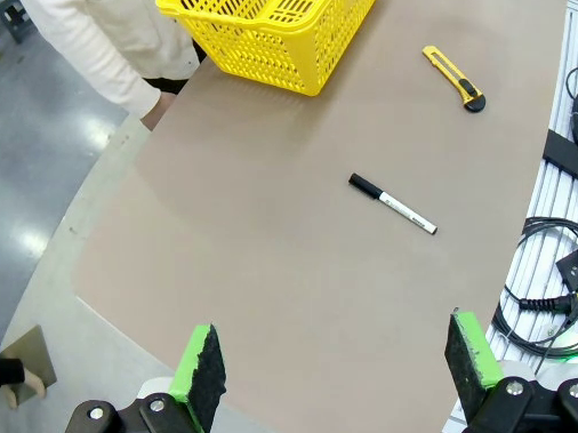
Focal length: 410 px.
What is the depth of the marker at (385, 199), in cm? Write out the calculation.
Actual size ≈ 13.7 cm
Edge pixels: (350, 177), (436, 231)
Size in pixels = sqrt((436 - 350)^2 + (231 - 177)^2) = 102 px
Depth = focal length * actual size / size in pixels = 410 * 13.7 / 102 = 55.1 cm
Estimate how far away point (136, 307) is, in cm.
54.6
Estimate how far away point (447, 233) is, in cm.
52.1
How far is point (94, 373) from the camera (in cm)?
139.2
